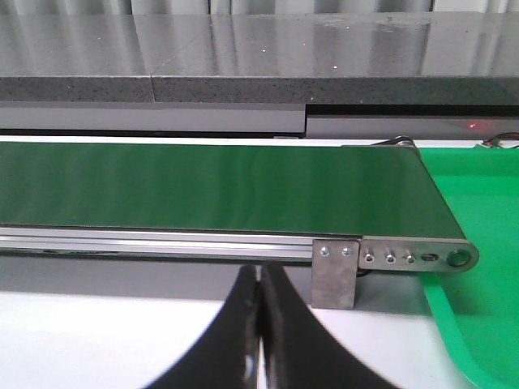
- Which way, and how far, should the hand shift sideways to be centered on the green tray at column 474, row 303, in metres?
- Right: 0.169 metres.
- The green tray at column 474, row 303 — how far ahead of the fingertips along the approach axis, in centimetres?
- ~17.0 centimetres.
